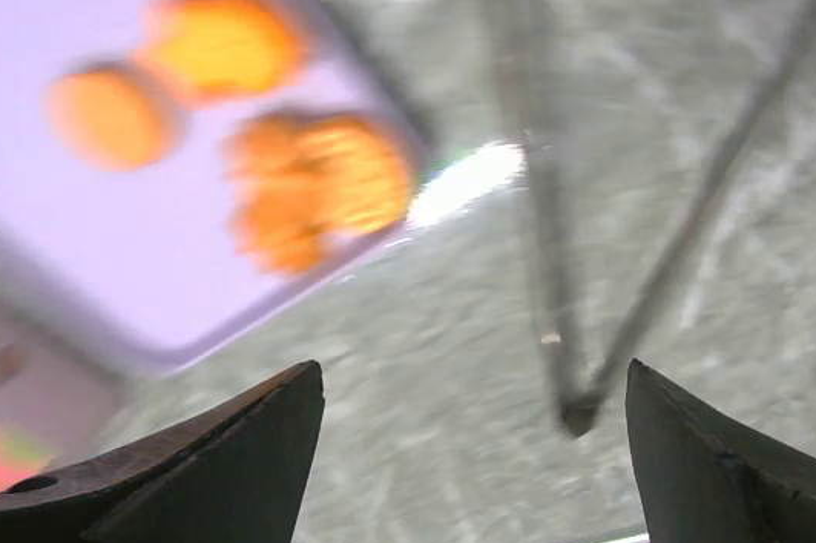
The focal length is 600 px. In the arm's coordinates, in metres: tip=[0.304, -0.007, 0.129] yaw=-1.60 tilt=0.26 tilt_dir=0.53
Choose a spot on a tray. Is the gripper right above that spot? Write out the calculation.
Tray: pixel (128, 256)
Spot straight below the gripper: (522, 168)
Offset right in the picture ≈ -0.193 m
Offset up in the picture ≈ -0.056 m
Picture right, in the arm's axes = (cos(yaw), sin(yaw)) = (cos(-1.60), sin(-1.60)) = (-0.029, -1.000)
Picture up, in the arm's axes = (-sin(yaw), cos(yaw)) = (1.000, -0.029)
Move = offset right · picture right + offset up · picture up = -0.193 · (-0.029, -1.000) + (-0.056) · (1.000, -0.029) = (-0.050, 0.195) m
Target = tip + move = (0.304, -0.007) + (-0.050, 0.195) = (0.254, 0.188) m
Length of the move = √((-0.050)² + 0.195²) = 0.201 m
Lined up (within 0.02 m)? 0.201 ≥ 0.02, so no
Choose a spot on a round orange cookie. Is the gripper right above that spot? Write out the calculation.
Round orange cookie: pixel (106, 114)
Spot straight below the gripper: (522, 168)
Offset right in the picture ≈ -0.166 m
Offset up in the picture ≈ 0.021 m
Picture right, in the arm's axes = (cos(yaw), sin(yaw)) = (cos(-1.60), sin(-1.60)) = (-0.029, -1.000)
Picture up, in the arm's axes = (-sin(yaw), cos(yaw)) = (1.000, -0.029)
Move = offset right · picture right + offset up · picture up = -0.166 · (-0.029, -1.000) + 0.021 · (1.000, -0.029) = (0.026, 0.165) m
Target = tip + move = (0.304, -0.007) + (0.026, 0.165) = (0.330, 0.158) m
Length of the move = √(0.026² + 0.165²) = 0.167 m
Lined up (within 0.02 m)? 0.167 ≥ 0.02, so no
